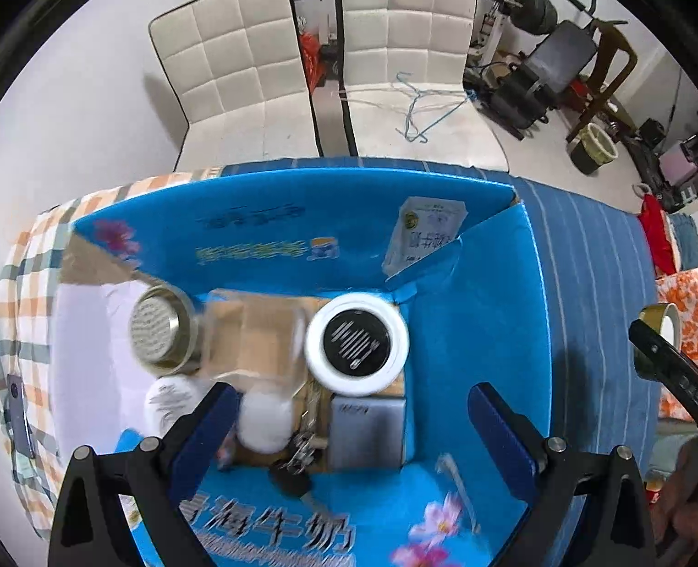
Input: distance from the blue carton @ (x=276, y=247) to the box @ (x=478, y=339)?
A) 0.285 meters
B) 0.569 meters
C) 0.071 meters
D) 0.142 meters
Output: D)
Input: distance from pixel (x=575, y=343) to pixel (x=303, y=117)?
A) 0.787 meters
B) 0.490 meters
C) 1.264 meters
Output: A)
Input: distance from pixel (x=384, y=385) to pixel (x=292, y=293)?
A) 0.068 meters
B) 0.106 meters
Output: B)
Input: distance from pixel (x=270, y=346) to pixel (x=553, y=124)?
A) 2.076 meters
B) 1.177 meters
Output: A)
